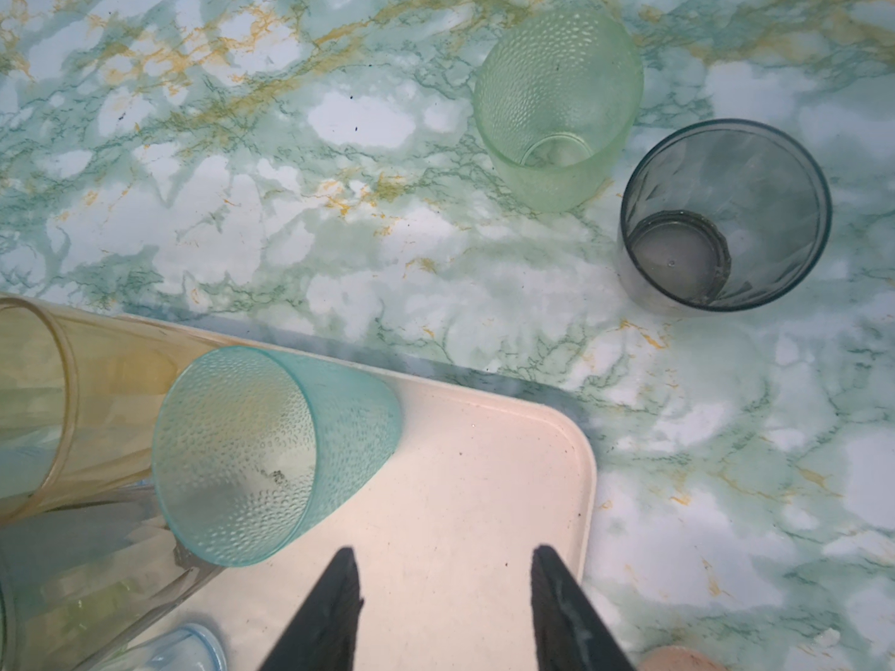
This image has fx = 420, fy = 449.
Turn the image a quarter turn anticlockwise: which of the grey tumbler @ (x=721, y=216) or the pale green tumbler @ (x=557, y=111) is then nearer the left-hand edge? The pale green tumbler
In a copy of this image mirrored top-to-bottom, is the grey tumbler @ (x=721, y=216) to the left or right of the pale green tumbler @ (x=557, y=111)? Right
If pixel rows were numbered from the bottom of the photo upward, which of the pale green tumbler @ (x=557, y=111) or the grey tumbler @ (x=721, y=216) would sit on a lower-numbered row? The grey tumbler
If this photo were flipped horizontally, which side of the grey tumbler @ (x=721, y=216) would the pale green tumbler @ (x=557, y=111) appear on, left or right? Right
